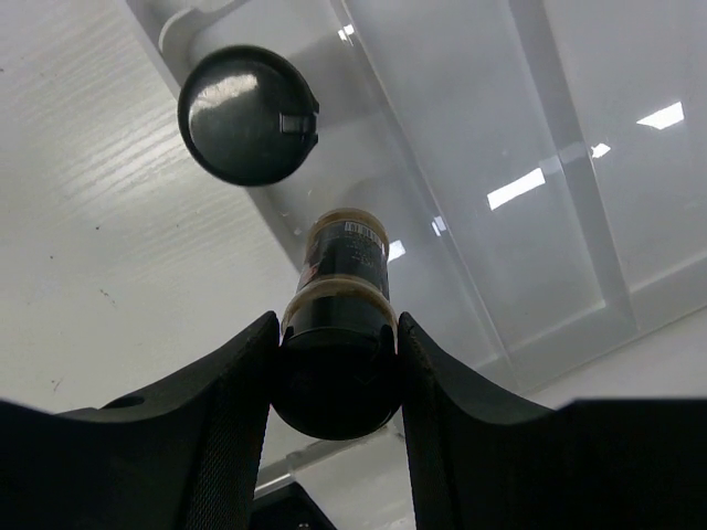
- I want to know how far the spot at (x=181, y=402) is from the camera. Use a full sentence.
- The distance from the camera to the spot at (x=181, y=402) is 7.3 centimetres.
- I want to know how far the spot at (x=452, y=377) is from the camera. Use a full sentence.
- The distance from the camera to the spot at (x=452, y=377) is 9.0 centimetres.
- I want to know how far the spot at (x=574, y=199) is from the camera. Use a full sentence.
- The distance from the camera to the spot at (x=574, y=199) is 26.1 centimetres.
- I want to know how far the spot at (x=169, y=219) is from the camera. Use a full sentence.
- The distance from the camera to the spot at (x=169, y=219) is 24.7 centimetres.
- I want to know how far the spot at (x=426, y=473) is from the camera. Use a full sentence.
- The distance from the camera to the spot at (x=426, y=473) is 8.8 centimetres.
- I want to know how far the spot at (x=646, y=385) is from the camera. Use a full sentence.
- The distance from the camera to the spot at (x=646, y=385) is 32.1 centimetres.
